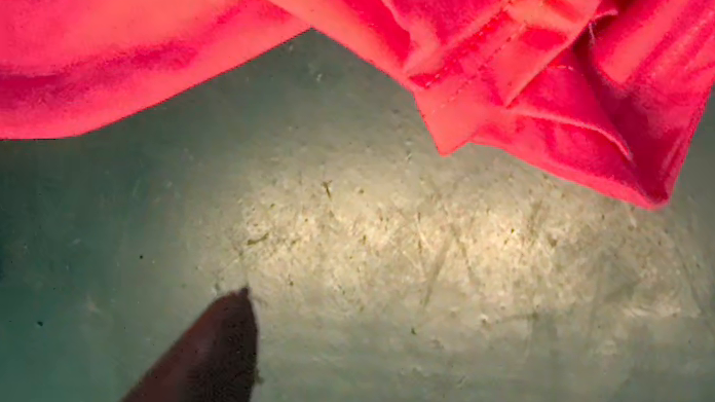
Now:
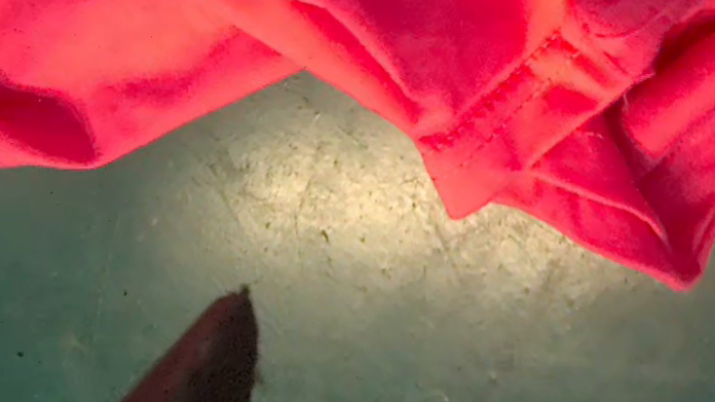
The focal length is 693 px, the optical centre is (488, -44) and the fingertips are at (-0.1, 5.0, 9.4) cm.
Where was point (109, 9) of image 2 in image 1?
out of view
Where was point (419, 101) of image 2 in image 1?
[409, 31]
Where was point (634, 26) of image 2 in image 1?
out of view
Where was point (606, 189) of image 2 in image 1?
[577, 113]
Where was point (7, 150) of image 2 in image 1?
[32, 119]
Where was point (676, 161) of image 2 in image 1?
[642, 95]
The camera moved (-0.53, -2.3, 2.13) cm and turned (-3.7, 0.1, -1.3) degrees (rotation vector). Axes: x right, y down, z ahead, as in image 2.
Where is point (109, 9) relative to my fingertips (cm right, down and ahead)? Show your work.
In image 1: out of view, so can't triangulate
Estimated depth ≈ 19.2 cm
Right of the camera = (x - centre x) · depth / focal length = (109 - 488) · 19.2 / 693 = -10.5 cm
Down from the camera = (y - centre y) · depth / focal length = (9 - (-44)) · 19.2 / 693 = 1.5 cm
Offset = (right, down, depth) - fingertips = (-10.5, 1.5, 19.2) - (-0.1, 5.0, 9.4) = (-10.4, -3.5, 9.8) cm
Would the fingertips close on that exact spot? no
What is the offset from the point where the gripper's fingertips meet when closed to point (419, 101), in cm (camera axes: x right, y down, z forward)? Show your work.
In image 1: (409, 31)
Lens distortion: small
Without the rotation = (409, 31) rotated by (3.7, -0.1, 1.3) degrees = (407, -16)
Parallax in y = -16 - 101 = -117 px
Pixels from centre = -16 - (-44) = 28 px
Depth = (focal length · move down - pixels from centre · move ahead) / parallax = (693 · (-2.3) - 28 · 2.13) / (-117) = (-1593.9 - 59.64) / (-117) = -1653.54 / (-117) = 14.1 cm
Right of the camera ≈ -1.4 cm
Down from the camera ≈ 2.8 cm
Offset = (right, down, depth) - fingertips = (-1.4, 2.8, 14.1) - (-0.1, 5.0, 9.4) = (-1.3, -2.2, 4.7) cm
Would the fingertips close on that exact spot? no
